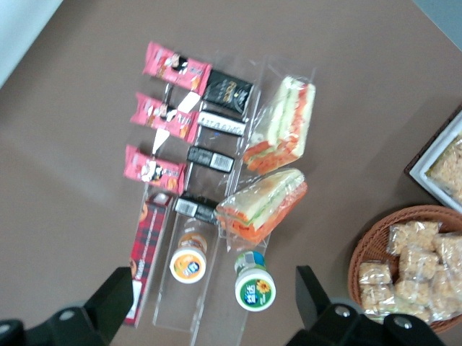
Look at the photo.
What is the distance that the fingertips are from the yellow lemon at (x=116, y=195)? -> Not in the image.
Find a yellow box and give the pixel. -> Not in view.
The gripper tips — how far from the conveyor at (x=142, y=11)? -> Conveyor not found.
green-lidded cup visible? Reply YES or NO. -> YES.
